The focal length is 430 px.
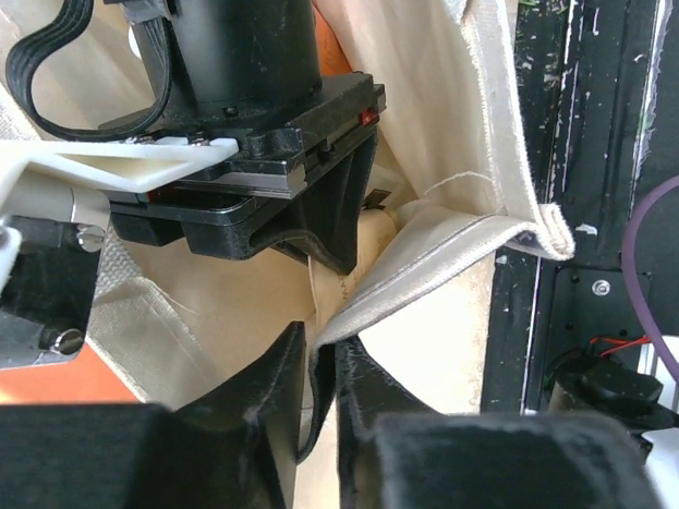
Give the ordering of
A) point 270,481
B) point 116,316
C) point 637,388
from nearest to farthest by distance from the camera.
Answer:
point 270,481 → point 116,316 → point 637,388

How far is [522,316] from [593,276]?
0.07 meters

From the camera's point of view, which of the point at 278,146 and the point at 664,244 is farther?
the point at 664,244

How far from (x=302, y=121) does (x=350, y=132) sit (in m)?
0.04

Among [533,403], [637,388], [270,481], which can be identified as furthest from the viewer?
[533,403]

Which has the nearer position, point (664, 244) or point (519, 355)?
point (664, 244)

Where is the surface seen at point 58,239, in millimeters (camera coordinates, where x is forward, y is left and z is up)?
(85, 57, 3)

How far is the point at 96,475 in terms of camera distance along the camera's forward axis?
0.099 feet

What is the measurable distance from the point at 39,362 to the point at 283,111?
0.09m

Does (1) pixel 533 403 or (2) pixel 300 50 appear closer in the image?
(2) pixel 300 50

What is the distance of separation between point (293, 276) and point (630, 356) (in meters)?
0.29

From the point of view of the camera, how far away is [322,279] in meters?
0.20

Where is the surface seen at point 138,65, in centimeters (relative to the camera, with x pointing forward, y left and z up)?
(26.8, 12.6, 11.9)

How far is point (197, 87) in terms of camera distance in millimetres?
125

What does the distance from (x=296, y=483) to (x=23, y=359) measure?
0.44m

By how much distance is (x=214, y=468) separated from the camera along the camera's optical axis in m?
0.05

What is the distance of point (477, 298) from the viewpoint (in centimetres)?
38.2

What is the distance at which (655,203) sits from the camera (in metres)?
0.33

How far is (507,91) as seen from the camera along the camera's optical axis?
10.6 cm

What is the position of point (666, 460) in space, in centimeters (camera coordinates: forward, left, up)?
(20.0, -15.9, -10.0)

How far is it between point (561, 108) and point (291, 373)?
350mm

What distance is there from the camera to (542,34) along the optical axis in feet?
1.15

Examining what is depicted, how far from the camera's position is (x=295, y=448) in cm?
10.8
